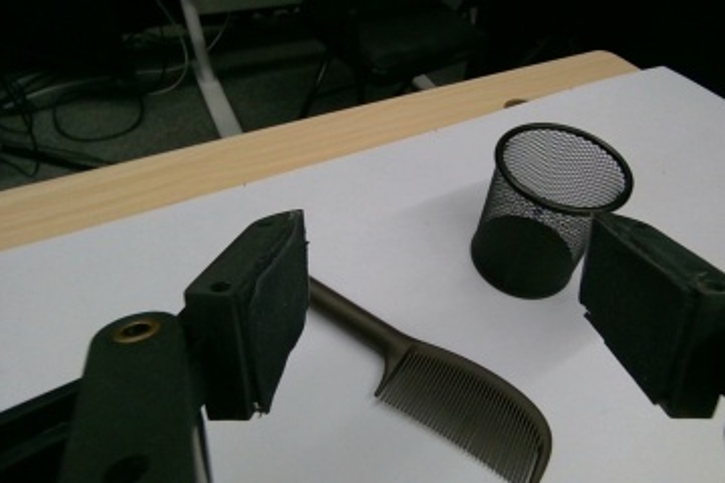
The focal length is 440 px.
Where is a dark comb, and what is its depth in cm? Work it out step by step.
Location: (438, 387)
Edge pixels: (404, 412), (443, 351)
Apparent span = sqrt((443 - 404)^2 + (412 - 351)^2) = 72 px
Actual span ≈ 4.5 cm
Depth = focal length * actual span / apparent span = 440 * 4.5 / 72 = 27.5 cm
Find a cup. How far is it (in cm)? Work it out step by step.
Location: (562, 176)
Edge pixels: (485, 277), (589, 134)
Apparent span = sqrt((589 - 485)^2 + (277 - 134)^2) = 177 px
Actual span ≈ 12.7 cm
Depth = focal length * actual span / apparent span = 440 * 12.7 / 177 = 31.6 cm
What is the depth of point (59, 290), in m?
0.293
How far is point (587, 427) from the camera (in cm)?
27.1
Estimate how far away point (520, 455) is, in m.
0.255
